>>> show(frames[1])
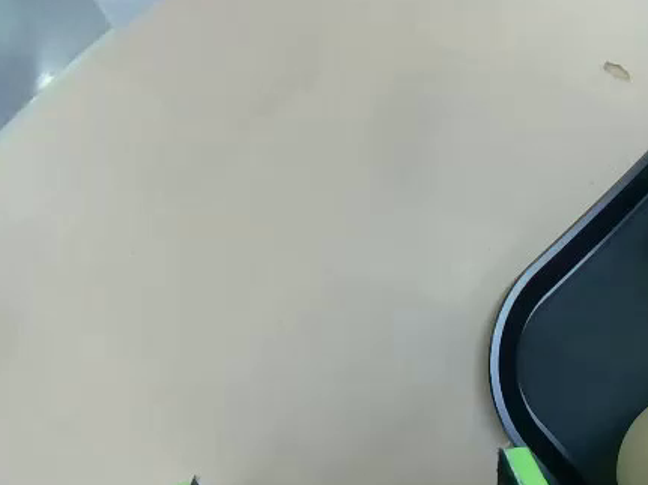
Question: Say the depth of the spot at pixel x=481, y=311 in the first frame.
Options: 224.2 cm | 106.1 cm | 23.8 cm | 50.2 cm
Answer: 23.8 cm

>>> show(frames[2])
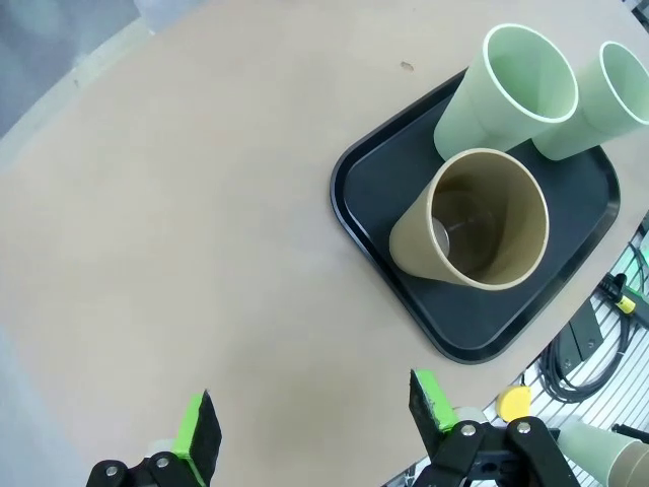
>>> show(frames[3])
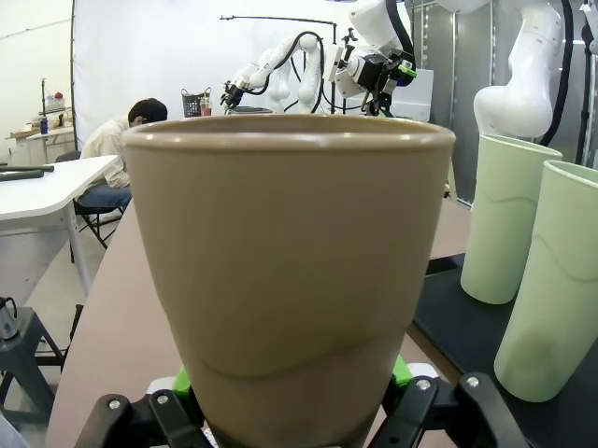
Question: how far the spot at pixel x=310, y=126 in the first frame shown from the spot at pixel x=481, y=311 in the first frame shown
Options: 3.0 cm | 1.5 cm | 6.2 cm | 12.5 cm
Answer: 12.5 cm

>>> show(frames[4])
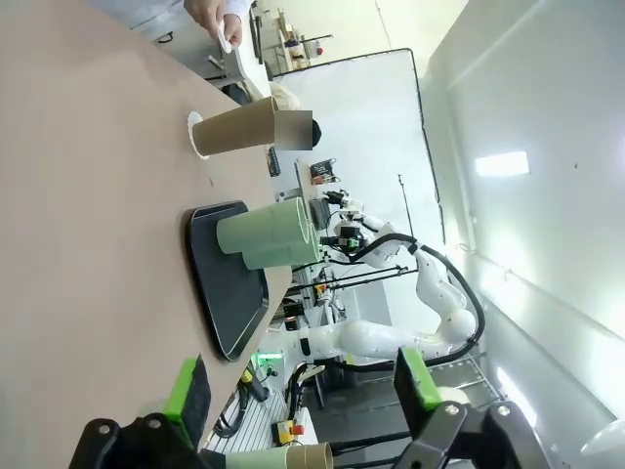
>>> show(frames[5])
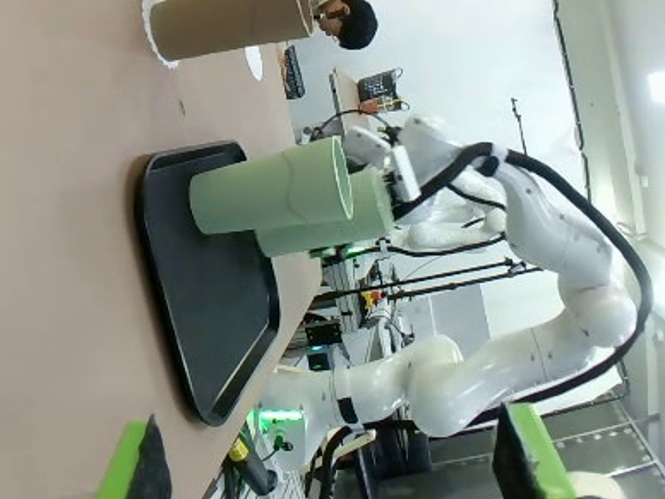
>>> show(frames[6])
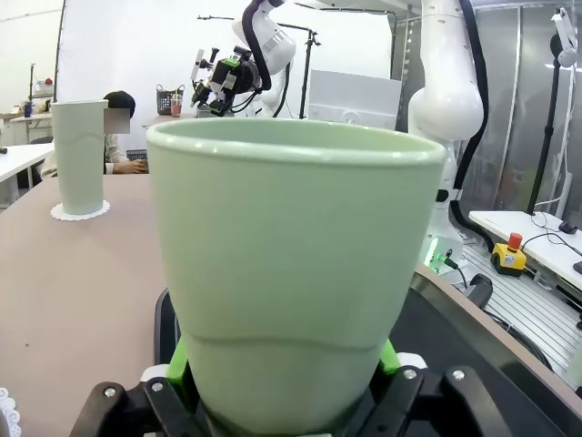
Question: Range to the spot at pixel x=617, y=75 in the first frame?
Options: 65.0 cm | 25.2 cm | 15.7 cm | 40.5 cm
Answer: 25.2 cm

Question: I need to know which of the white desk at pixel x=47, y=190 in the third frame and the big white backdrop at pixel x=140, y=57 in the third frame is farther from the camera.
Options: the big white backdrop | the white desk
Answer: the big white backdrop

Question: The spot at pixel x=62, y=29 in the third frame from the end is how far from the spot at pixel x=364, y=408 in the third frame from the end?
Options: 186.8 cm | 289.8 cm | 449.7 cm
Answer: 449.7 cm

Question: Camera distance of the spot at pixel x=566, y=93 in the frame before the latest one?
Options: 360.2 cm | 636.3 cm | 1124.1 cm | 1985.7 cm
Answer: 360.2 cm

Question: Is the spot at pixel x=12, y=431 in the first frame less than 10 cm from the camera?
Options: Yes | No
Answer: No

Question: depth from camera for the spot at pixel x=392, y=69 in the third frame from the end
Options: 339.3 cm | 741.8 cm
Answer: 339.3 cm

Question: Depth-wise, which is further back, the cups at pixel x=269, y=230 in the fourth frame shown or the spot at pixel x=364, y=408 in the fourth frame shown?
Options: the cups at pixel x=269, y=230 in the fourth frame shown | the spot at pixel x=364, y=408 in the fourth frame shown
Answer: the spot at pixel x=364, y=408 in the fourth frame shown

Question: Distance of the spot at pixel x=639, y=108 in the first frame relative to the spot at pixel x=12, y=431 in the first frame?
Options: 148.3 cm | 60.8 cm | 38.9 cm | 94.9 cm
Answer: 38.9 cm

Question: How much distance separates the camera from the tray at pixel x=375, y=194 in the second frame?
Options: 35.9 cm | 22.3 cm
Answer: 35.9 cm

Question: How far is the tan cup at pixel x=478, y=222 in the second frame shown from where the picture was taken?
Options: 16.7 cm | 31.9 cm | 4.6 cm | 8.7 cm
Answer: 31.9 cm

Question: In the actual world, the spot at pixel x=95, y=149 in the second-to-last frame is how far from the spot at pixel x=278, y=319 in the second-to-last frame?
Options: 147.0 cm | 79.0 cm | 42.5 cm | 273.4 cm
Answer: 42.5 cm

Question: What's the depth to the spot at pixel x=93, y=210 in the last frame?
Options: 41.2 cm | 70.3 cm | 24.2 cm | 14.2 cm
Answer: 41.2 cm

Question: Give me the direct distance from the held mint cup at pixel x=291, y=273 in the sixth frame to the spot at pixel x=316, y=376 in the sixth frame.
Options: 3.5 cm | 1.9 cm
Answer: 3.5 cm

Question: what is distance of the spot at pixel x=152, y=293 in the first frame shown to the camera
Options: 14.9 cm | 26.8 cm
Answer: 26.8 cm

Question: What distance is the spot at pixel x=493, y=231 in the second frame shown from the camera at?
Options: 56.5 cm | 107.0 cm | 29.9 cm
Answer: 29.9 cm

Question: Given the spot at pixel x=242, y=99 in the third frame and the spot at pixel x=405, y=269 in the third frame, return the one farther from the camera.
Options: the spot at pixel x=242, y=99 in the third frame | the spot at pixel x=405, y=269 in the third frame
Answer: the spot at pixel x=242, y=99 in the third frame

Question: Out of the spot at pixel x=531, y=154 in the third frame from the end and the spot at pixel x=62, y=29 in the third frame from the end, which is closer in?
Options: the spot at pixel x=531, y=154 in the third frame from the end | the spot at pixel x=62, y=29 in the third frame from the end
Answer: the spot at pixel x=62, y=29 in the third frame from the end

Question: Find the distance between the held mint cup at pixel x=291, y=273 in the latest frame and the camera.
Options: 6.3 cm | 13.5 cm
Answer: 6.3 cm

